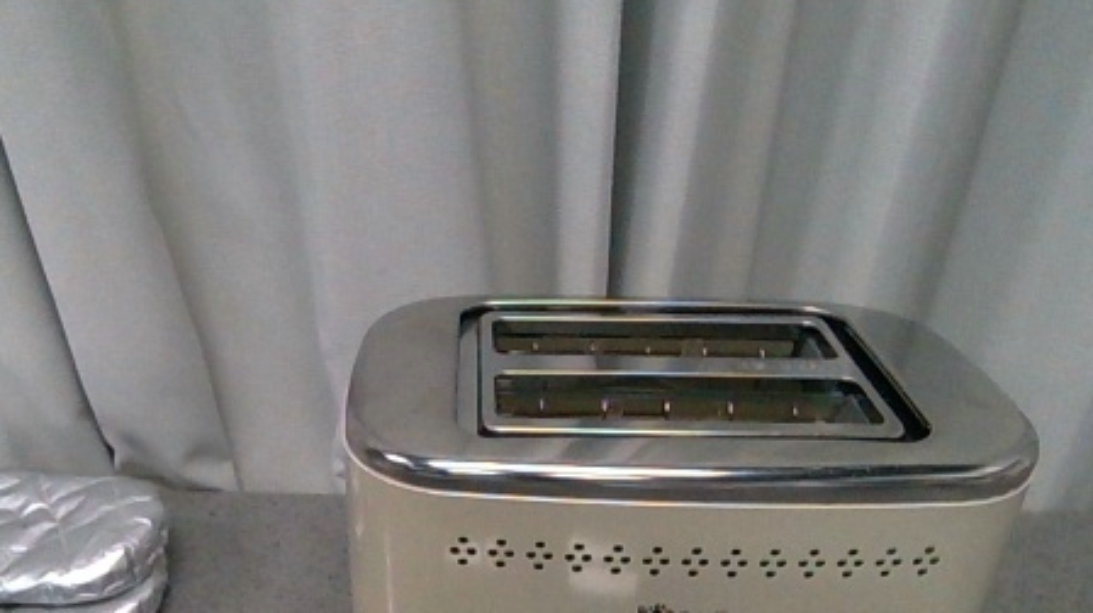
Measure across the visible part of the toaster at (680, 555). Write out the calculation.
Physical span ≈ 23.0 cm
Opposite edges: (351, 548), (996, 562)
Span in the image = sqrt((996 - 351)^2 + (562 - 548)^2) = 645 px
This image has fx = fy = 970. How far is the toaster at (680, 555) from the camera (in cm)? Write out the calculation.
Distance = focal length * physical span / span in the image = 970 * 23.0 / 645 = 34.6 cm
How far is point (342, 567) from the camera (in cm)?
56.9
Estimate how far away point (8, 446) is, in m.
0.627
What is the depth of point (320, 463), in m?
0.639
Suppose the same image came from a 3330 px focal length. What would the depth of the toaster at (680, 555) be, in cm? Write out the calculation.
Distance = focal length * physical span / span in the image = 3330 * 23.0 / 645 = 118.7 cm
